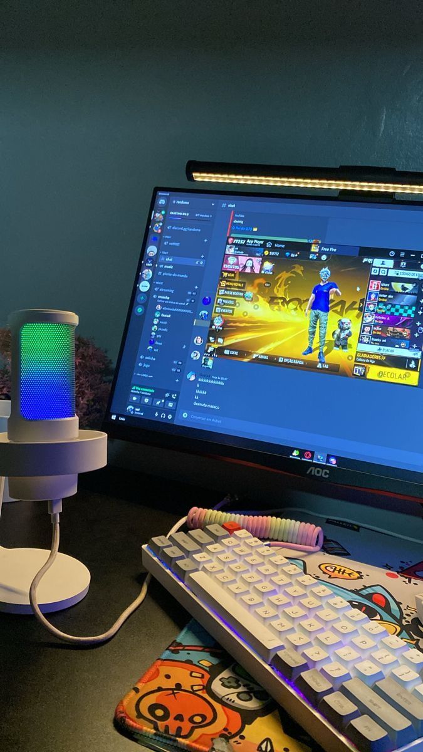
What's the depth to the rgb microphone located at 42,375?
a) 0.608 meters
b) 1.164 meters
a
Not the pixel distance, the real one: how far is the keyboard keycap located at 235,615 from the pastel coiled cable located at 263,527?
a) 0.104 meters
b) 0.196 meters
b
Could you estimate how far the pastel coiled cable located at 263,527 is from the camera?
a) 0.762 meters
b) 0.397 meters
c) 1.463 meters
a
